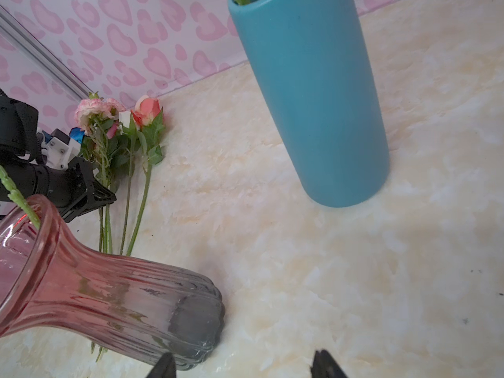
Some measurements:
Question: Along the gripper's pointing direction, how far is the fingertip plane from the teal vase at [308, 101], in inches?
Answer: Close to 5.8 in.

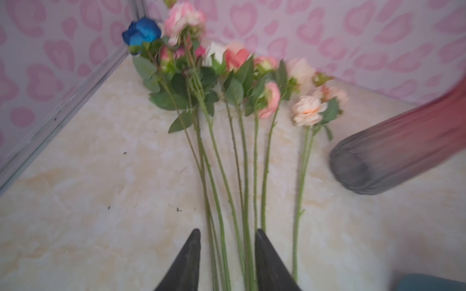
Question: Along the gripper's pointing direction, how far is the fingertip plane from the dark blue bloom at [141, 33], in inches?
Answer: Close to 11.6 in.

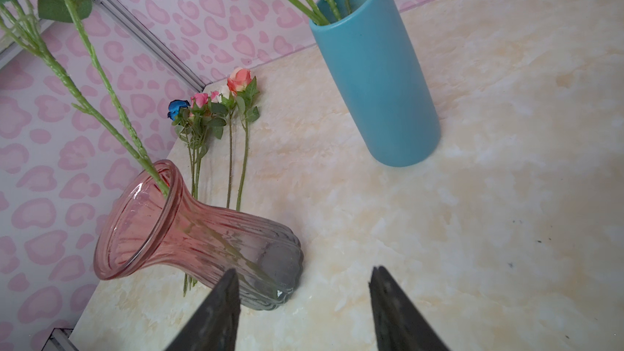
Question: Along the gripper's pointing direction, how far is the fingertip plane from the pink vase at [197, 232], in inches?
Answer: Close to 4.4 in.

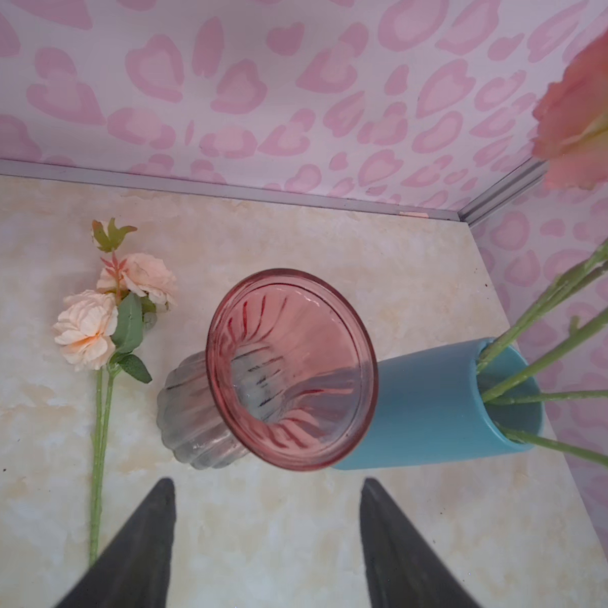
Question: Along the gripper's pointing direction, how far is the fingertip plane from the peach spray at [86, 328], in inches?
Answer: Close to 7.8 in.

